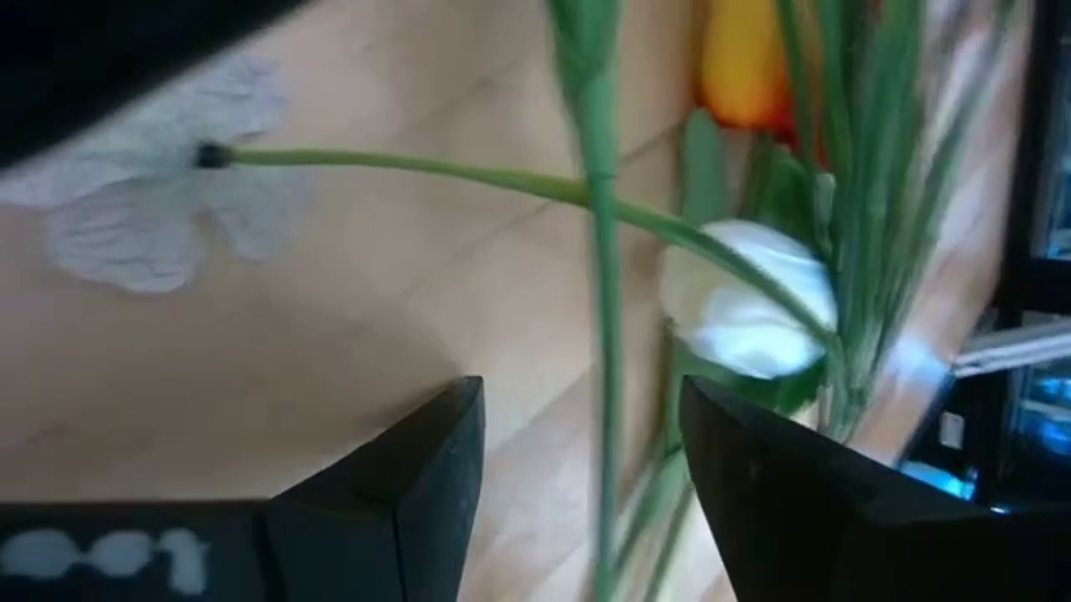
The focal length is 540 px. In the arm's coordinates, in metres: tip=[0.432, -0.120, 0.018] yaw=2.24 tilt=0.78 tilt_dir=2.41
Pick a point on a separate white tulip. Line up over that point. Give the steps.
Separate white tulip: at (742, 333)
Spot straight below the gripper: (527, 377)
Offset right in the picture ≈ 0.026 m
Offset up in the picture ≈ 0.013 m
Picture right, in the arm's axes = (cos(yaw), sin(yaw)) = (cos(2.24), sin(2.24)) = (-0.620, 0.784)
Picture up, in the arm's axes = (-sin(yaw), cos(yaw)) = (-0.784, -0.620)
Move = offset right × picture right + offset up × picture up = 0.026 × (-0.620, 0.784) + 0.013 × (-0.784, -0.620) = (-0.026, 0.012) m
New position = tip + move = (0.432, -0.120) + (-0.026, 0.012) = (0.406, -0.108) m
Length of the move = √((-0.026)² + 0.012²) = 0.029 m
Lined up to begin with (within 0.02 m)? 0.029 ≥ 0.02, so no
